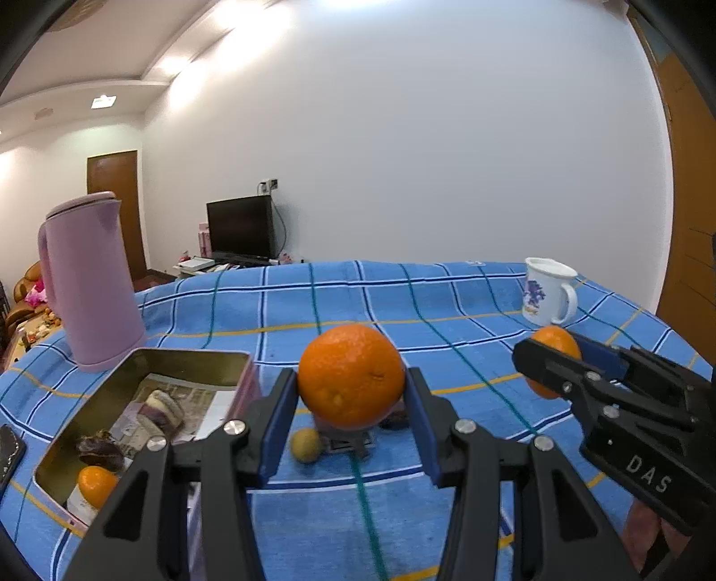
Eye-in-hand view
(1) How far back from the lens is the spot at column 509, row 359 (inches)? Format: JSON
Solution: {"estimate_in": 11.6}
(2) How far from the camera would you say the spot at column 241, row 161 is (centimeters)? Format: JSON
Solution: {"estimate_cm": 184.6}
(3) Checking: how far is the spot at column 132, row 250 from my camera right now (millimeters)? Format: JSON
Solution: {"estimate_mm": 3139}
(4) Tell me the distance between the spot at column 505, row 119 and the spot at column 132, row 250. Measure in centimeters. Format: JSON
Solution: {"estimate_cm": 464.6}
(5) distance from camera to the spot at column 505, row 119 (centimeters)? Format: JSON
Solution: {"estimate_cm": 95.2}
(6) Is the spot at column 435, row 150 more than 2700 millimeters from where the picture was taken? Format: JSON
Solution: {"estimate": false}
